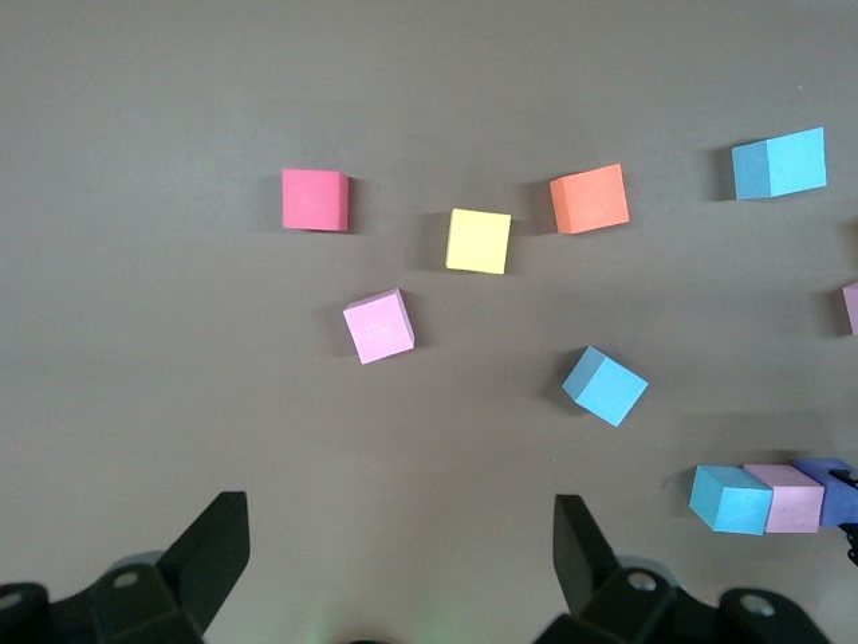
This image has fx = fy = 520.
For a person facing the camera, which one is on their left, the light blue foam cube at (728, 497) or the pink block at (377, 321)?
the light blue foam cube
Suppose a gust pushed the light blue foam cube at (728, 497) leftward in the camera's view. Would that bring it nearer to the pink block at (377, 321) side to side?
yes
